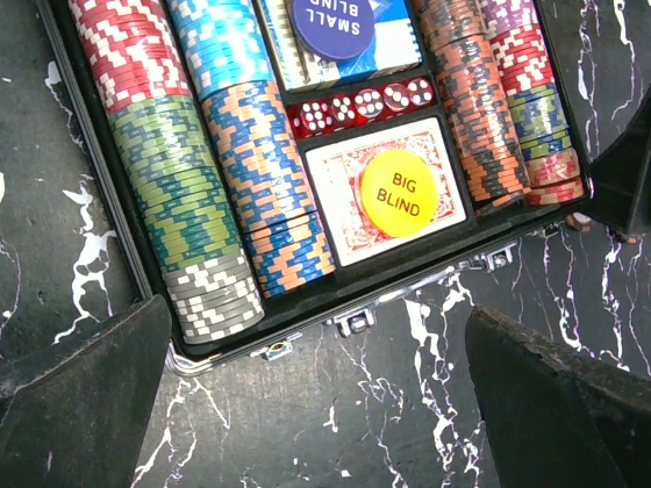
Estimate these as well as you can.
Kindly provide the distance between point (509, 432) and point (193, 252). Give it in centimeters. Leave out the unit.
15.2
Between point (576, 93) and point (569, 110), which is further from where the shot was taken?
point (576, 93)
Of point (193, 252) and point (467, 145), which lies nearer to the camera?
point (193, 252)
